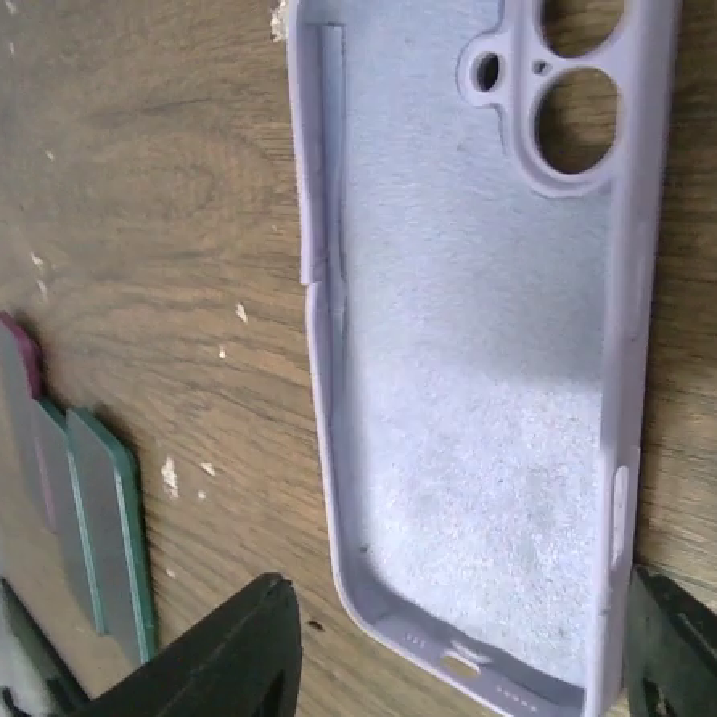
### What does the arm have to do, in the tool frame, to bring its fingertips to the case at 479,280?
Right 0.003 m, then up 0.039 m, then forward 0.046 m.

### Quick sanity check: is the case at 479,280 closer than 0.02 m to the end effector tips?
Nope.

